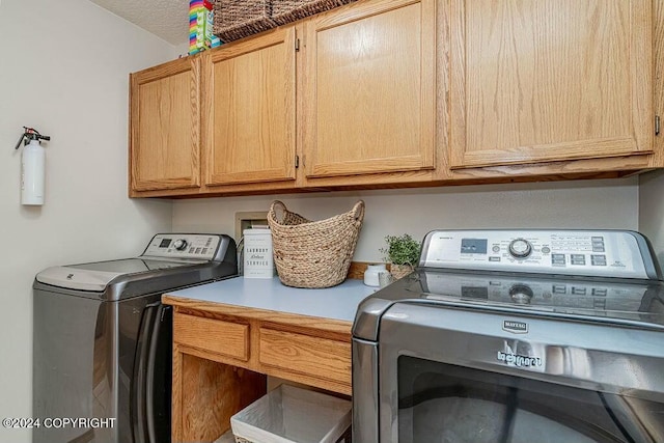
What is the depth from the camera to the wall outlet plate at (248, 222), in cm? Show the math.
Opposite edges: (234, 225), (267, 225)
Real span across the view ≈ 19.1 cm
Apparent span = 267 - 234 = 33 px
Focal length ≈ 320 px
Distance from the camera = focal length · real span / apparent span = 320 · 19.1 / 33 = 185.2 cm
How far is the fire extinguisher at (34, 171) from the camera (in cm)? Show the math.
Opposite edges: (33, 128), (26, 205)
Real span across the view ≈ 33.0 cm
Apparent span = √((33 - 26)² + (205 - 128)²) = 77 px
Distance from the camera = focal length · real span / apparent span = 320 · 33.0 / 77 = 137.1 cm
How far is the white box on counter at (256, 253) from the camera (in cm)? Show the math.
Opposite edges: (258, 227), (258, 278)
Real span across the view ≈ 24.6 cm
Apparent span = 278 - 227 = 51 px
Distance from the camera = focal length · real span / apparent span = 320 · 24.6 / 51 = 154.4 cm
